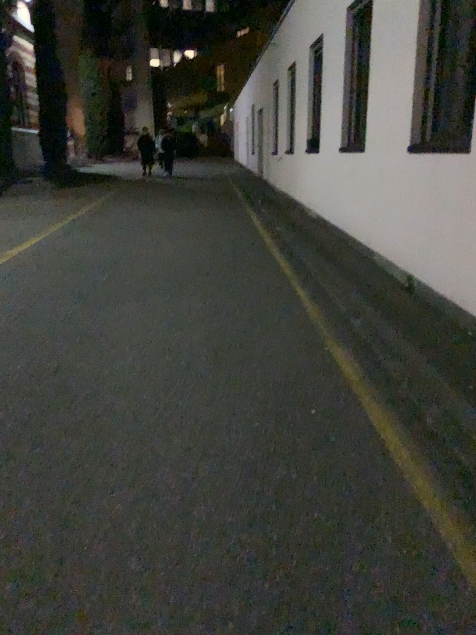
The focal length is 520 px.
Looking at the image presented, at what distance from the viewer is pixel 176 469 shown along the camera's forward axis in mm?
2301

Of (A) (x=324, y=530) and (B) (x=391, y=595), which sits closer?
(B) (x=391, y=595)

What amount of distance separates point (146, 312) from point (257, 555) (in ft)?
8.99

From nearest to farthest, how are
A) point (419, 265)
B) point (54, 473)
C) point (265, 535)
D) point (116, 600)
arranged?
point (116, 600), point (265, 535), point (54, 473), point (419, 265)

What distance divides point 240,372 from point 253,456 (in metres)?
0.93

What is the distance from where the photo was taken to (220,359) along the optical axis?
3.46 m

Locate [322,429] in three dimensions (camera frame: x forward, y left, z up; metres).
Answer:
(2.65, -0.43, -0.60)

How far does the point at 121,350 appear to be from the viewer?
3.58 metres

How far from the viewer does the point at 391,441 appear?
8.36 ft

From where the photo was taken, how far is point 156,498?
2.11m

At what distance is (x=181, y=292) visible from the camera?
4844 millimetres

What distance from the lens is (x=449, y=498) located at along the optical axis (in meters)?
2.15

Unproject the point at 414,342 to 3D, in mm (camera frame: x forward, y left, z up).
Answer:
(3676, -1241, -223)

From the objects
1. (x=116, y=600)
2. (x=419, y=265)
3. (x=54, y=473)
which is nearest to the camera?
(x=116, y=600)

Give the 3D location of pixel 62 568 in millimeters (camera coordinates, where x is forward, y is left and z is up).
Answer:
(1761, 588, -864)

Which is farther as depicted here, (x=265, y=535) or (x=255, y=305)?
(x=255, y=305)

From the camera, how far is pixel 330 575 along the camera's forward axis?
175 cm

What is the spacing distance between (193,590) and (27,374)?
1973 mm

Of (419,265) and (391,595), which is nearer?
(391,595)

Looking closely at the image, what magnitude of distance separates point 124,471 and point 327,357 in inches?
67.8

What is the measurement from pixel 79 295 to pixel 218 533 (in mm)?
3222

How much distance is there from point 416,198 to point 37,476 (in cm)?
365

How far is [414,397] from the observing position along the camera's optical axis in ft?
9.77
